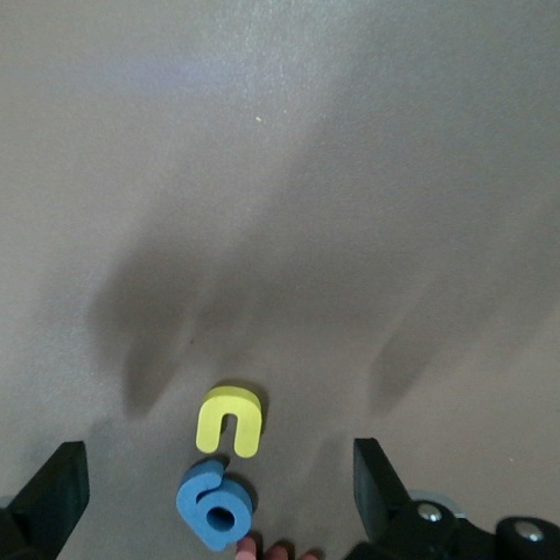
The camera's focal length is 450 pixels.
- wrist frame vert delta from the tool axis to the blue foam letter at pixel [214, 504]: 2.6 cm down
- measured depth of the blue foam letter at pixel [214, 504]: 17.1 cm
- lateral gap from the jaws to the blue foam letter at pixel [214, 504]: 0.3 cm to the left
